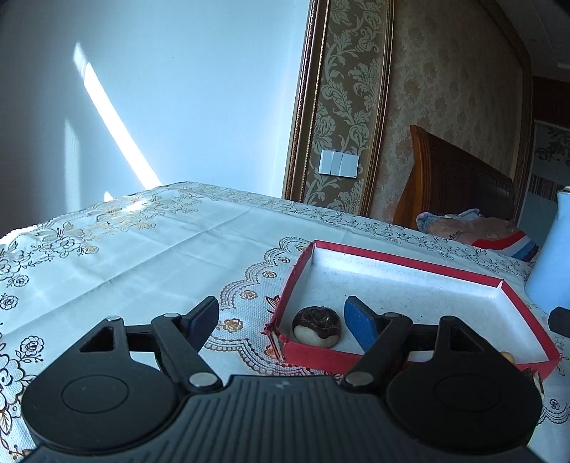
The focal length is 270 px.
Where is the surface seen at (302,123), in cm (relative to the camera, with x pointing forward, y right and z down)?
(84.6, 7.2, -38.3)

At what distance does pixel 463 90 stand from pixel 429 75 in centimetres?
40.9

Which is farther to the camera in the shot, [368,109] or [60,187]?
[368,109]

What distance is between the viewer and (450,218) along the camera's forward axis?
113.8 centimetres

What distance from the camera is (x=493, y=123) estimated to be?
1444mm

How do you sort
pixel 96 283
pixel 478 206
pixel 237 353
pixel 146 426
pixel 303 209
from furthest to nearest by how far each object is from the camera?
pixel 478 206 → pixel 303 209 → pixel 96 283 → pixel 237 353 → pixel 146 426

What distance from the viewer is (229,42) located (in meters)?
0.701

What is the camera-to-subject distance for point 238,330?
0.225 metres

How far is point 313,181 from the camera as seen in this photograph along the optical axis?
95.4 centimetres

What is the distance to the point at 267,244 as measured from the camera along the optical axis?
41.0cm

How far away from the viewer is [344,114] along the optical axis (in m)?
0.901

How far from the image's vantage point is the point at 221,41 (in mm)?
693

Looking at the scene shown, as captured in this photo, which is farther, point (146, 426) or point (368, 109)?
point (368, 109)

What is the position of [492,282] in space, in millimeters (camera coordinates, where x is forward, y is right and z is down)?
(310, 324, 70)

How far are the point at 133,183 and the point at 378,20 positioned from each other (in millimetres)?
1163

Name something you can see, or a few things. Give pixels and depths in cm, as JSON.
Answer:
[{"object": "red tray", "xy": [403, 259], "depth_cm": 33.7}]

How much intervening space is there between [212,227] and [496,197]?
2182 millimetres

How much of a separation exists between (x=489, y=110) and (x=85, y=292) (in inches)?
91.87
